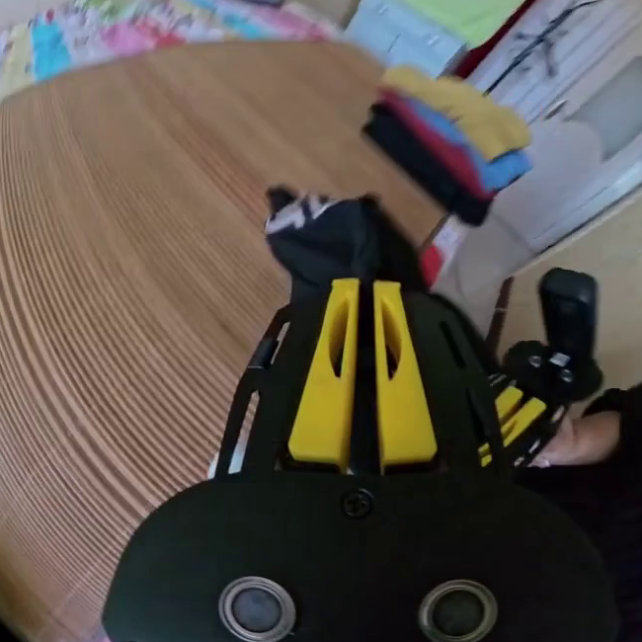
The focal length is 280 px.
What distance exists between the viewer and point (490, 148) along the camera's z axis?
1.250 ft

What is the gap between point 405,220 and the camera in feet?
1.326

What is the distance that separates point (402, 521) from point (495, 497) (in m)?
0.020

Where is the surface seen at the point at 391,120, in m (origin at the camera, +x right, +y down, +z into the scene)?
(0.134, -0.416, 0.471)

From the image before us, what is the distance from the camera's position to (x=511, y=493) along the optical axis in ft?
0.147

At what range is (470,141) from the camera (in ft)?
1.307

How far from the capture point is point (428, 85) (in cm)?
38.5

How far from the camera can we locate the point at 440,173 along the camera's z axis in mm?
463

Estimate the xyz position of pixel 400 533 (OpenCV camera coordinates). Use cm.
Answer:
(1.3, 4.2, 4.4)

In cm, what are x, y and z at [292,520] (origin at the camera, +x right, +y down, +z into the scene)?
(-0.7, 4.0, 4.9)

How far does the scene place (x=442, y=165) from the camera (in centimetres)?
46.5

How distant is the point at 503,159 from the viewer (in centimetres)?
38.8

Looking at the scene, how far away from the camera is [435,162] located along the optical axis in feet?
1.529
